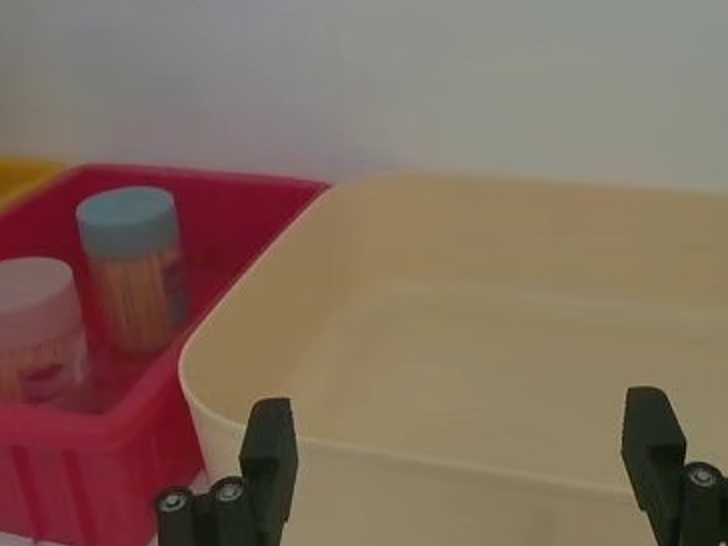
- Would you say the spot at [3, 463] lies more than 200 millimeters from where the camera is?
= yes
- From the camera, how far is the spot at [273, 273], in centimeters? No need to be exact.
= 39
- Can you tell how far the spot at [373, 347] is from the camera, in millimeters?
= 450
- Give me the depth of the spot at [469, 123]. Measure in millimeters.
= 460
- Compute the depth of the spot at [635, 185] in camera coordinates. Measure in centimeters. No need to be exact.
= 44
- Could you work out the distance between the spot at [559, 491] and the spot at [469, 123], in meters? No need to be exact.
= 0.27
